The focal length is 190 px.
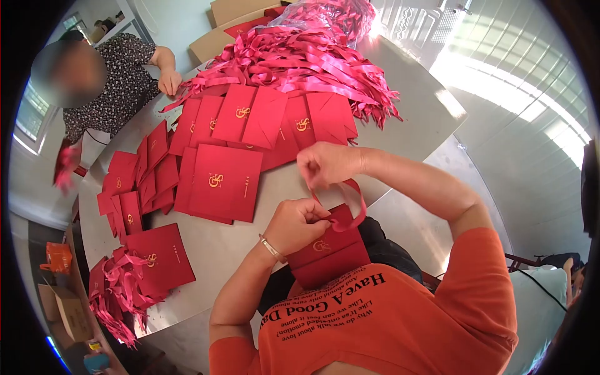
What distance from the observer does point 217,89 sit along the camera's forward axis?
1.342 ft

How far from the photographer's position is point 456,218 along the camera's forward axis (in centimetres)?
21.9

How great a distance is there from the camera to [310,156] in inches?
12.21

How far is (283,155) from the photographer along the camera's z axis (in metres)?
0.383

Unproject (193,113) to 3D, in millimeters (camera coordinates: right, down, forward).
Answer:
(-254, -174, 362)

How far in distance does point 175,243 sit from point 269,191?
0.810ft

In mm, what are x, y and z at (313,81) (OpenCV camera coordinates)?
(21, -251, 394)

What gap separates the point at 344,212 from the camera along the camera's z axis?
319mm

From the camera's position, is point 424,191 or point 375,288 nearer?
point 375,288

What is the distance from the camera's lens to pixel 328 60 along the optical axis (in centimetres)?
38.2

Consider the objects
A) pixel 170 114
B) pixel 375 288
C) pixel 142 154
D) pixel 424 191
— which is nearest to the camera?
pixel 375 288

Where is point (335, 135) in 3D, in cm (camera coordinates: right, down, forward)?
(6.5, -11.6, 39.3)

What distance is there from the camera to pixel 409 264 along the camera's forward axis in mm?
388

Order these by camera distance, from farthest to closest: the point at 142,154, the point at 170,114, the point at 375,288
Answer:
1. the point at 170,114
2. the point at 142,154
3. the point at 375,288

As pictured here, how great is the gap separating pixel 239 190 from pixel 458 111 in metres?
0.710

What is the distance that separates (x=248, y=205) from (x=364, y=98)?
1.191 feet

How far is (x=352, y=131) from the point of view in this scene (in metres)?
0.407

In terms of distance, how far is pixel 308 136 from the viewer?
1.303 feet

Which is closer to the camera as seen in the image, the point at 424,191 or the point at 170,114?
the point at 424,191

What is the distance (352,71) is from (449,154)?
1426mm

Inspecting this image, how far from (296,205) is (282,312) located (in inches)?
6.37

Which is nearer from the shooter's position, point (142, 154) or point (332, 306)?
point (332, 306)

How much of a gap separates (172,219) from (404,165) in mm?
484
